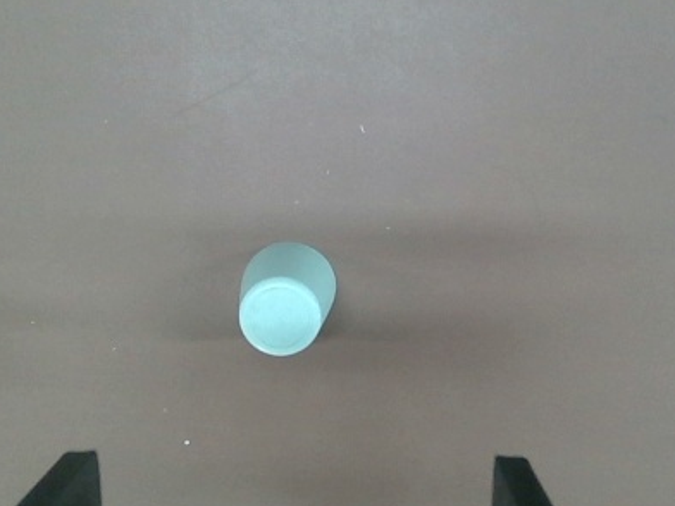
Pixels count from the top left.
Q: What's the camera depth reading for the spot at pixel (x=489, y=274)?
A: The camera is 54 cm from the spot at pixel (x=489, y=274).
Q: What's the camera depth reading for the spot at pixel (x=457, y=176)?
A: The camera is 52 cm from the spot at pixel (x=457, y=176).
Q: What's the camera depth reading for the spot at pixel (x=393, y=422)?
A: The camera is 56 cm from the spot at pixel (x=393, y=422).
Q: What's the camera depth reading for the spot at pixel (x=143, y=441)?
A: The camera is 57 cm from the spot at pixel (x=143, y=441).
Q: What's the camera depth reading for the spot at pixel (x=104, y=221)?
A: The camera is 53 cm from the spot at pixel (x=104, y=221).
